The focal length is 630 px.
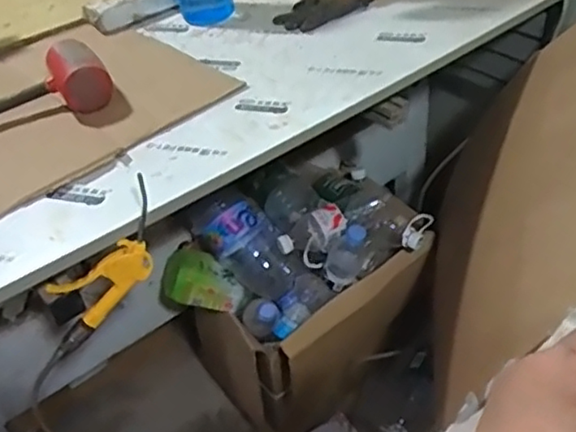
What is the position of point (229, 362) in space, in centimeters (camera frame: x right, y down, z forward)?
(-13.3, 33.3, 143.3)

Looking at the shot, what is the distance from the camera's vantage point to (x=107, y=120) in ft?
3.180

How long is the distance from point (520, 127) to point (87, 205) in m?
0.675

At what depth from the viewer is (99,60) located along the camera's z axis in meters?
0.963

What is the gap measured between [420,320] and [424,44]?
2.323 feet

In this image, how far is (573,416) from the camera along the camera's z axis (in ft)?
1.086

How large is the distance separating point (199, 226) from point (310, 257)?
0.237 m

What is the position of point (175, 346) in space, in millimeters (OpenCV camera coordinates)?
(-315, 364, 1766)

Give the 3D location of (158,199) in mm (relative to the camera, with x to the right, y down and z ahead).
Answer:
(-162, -21, 790)

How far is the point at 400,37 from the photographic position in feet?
3.508

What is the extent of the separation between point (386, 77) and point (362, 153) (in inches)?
23.14

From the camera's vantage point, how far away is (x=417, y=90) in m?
1.555

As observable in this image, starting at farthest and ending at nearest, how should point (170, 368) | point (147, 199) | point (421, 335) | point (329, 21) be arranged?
point (170, 368)
point (421, 335)
point (329, 21)
point (147, 199)

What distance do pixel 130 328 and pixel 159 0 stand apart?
68.4 centimetres

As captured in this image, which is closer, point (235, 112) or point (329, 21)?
point (235, 112)

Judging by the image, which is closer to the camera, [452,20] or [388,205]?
[452,20]

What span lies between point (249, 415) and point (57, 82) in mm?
916

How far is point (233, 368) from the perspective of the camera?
142.7 centimetres

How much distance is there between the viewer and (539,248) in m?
0.796

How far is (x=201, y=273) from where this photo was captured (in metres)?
1.151

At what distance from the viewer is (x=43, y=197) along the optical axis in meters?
0.841

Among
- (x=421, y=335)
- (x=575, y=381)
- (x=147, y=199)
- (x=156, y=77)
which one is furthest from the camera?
(x=421, y=335)

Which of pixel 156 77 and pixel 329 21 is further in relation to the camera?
pixel 329 21
